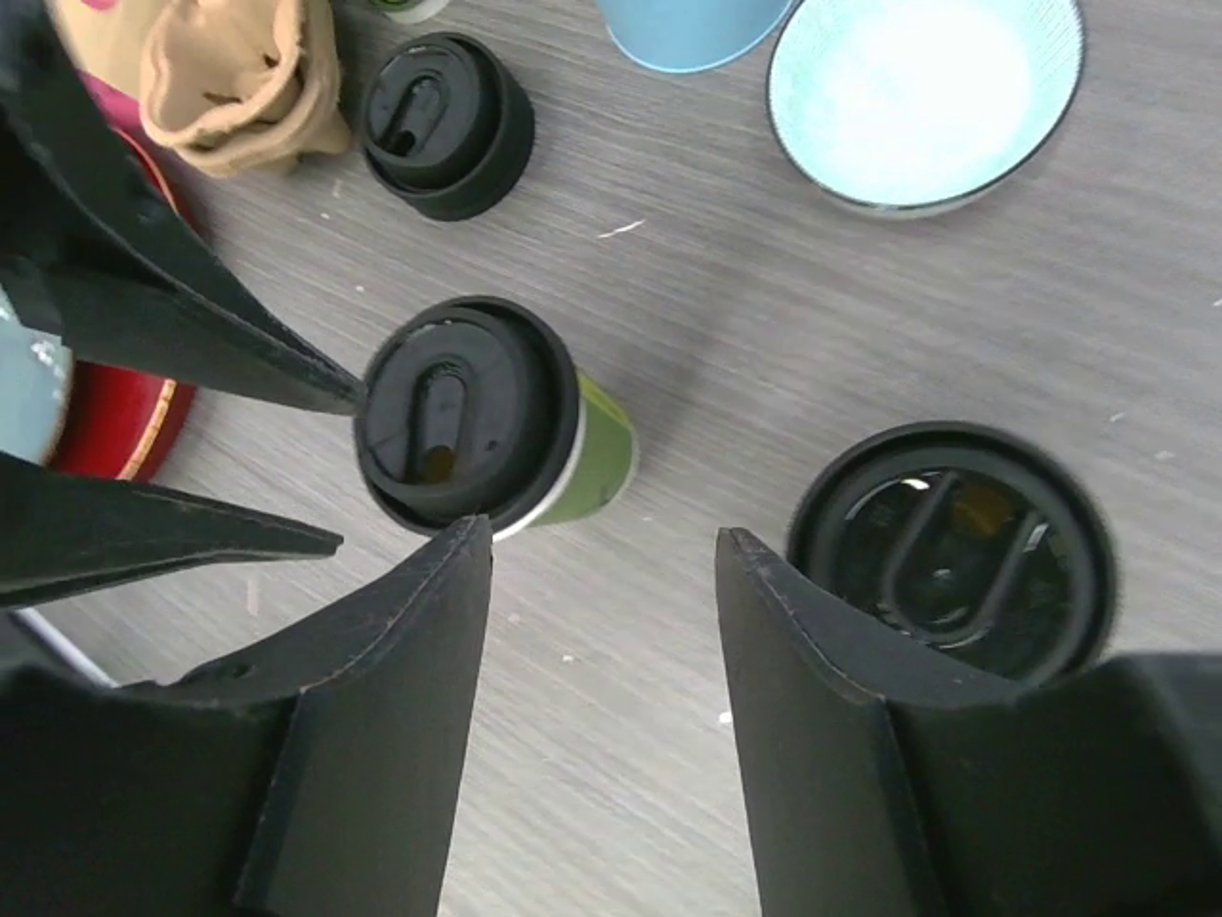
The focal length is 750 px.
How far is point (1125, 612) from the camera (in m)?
0.29
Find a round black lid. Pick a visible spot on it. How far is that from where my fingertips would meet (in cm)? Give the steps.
Where the fingertips would meet: pixel (599, 548), depth ≈ 14.9 cm
Round black lid: pixel (461, 419), depth ≈ 25.1 cm
Ahead = object depth - fingertip depth = 25.1 - 14.9 = 10.2 cm
Right of the fingertips ≈ -4.8 cm
Down from the fingertips ≈ -3.1 cm
Straight-line distance = √(ahead² + right² + down²) = √(10.2² + (-4.8)² + (-3.1)²) = 11.7 cm
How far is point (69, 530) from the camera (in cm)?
12.0
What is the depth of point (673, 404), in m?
0.36
